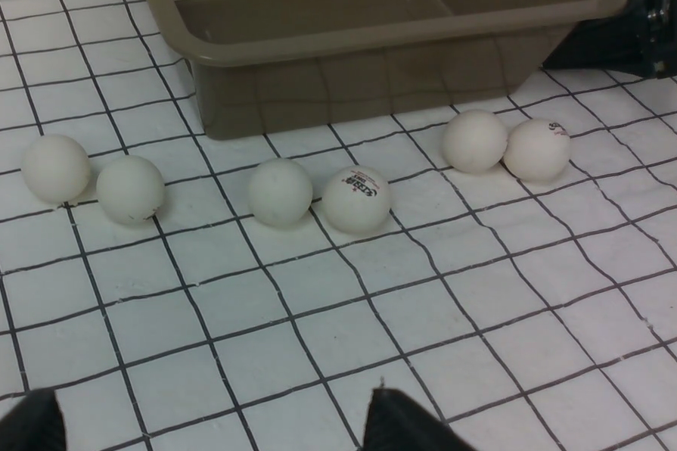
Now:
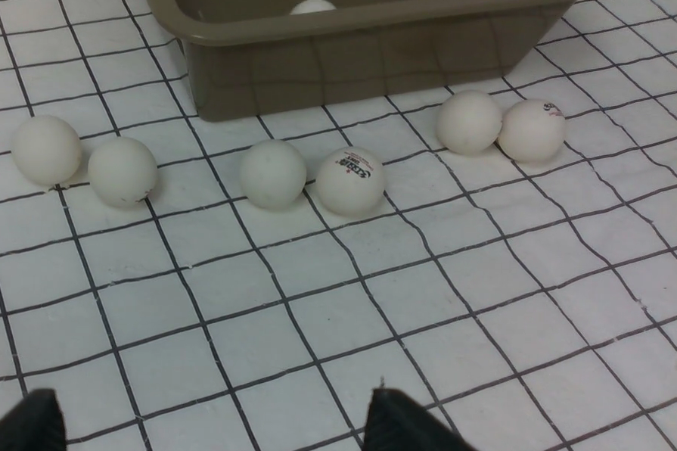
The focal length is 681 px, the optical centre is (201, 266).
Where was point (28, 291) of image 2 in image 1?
[36, 308]
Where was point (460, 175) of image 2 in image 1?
[465, 194]
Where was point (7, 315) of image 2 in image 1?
[16, 332]
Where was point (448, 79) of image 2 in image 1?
[454, 98]
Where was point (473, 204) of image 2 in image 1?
[478, 222]
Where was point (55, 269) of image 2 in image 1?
[63, 286]
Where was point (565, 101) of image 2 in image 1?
[570, 120]
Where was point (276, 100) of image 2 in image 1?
[282, 119]
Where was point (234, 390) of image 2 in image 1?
[241, 408]
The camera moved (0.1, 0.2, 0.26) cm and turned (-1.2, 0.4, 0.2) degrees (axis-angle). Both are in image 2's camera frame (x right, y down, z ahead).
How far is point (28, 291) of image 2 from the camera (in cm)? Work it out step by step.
Same point in image 1: (36, 308)
Lens distortion: small
Corrected for the turn = (36, 308) rotated by (1.2, -0.4, -0.2) degrees = (31, 294)
Shift in x = 31 − 28 = 3 px, too small to triangulate
Estimated depth ≈ 37.0 cm
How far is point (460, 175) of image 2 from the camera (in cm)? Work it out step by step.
Same point in image 1: (465, 194)
Lens distortion: small
Corrected for the turn = (465, 194) rotated by (1.2, -0.4, -0.2) degrees = (460, 179)
Shift in y = 179 − 175 = 4 px, too small to triangulate
Estimated depth ≈ 45.1 cm
